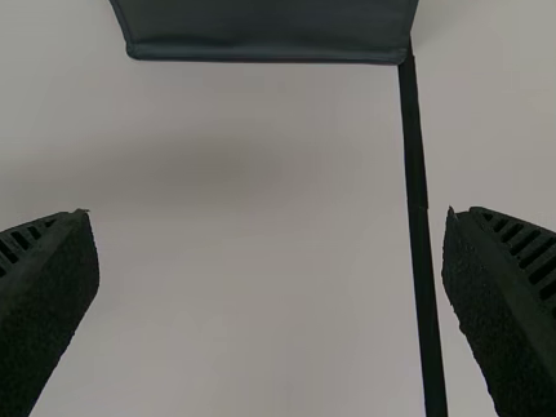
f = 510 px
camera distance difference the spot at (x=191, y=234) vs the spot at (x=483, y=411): 6.9 cm
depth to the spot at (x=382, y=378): 40.5 cm
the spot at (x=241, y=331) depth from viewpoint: 42.5 cm
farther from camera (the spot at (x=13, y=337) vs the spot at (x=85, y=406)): the spot at (x=85, y=406)
